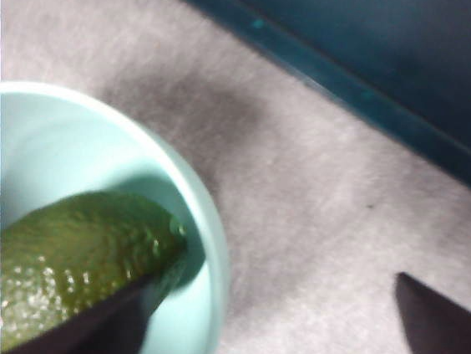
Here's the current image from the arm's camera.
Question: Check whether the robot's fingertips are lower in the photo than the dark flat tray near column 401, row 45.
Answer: Yes.

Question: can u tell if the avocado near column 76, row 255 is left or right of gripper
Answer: Left.

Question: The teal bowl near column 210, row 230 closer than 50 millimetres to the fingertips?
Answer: Yes.

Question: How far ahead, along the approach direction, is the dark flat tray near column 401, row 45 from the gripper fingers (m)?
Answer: 0.043 metres.

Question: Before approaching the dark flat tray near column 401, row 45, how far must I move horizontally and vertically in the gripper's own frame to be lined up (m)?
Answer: Right 0.045 metres, up 0.073 metres.

